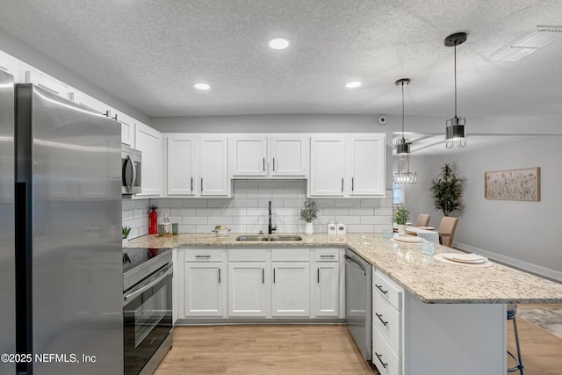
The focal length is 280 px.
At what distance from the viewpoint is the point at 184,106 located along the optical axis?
3.33 m

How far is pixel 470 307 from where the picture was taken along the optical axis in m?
1.67

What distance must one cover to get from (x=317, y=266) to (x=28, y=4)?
9.87 feet

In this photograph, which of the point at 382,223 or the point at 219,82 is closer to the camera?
the point at 219,82

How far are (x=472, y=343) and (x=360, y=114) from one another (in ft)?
9.11

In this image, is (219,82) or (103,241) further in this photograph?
(219,82)

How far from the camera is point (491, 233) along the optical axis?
6098 mm

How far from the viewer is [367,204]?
3.71m

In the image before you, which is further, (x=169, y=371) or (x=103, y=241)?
(x=169, y=371)

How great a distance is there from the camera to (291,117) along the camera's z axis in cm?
371

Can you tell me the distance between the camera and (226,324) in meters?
3.12

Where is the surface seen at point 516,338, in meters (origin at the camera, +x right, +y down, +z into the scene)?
(1.83, 1.17, 2.16)

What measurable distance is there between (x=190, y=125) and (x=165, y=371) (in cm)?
278

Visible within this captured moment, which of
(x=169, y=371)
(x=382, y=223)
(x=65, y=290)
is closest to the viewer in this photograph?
(x=65, y=290)

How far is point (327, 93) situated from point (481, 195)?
18.3 ft

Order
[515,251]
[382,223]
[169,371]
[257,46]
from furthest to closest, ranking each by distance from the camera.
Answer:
[515,251], [382,223], [169,371], [257,46]

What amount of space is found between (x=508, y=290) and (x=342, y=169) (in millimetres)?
2125

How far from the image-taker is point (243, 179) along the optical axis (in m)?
3.68

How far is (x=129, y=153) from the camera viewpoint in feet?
6.93

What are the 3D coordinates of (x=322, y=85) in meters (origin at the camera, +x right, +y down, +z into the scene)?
(0.40, -0.98, 2.69)

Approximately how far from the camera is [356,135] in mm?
3414

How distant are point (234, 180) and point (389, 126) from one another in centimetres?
221

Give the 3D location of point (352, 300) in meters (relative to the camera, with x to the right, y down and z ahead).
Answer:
(0.70, 1.11, 2.74)
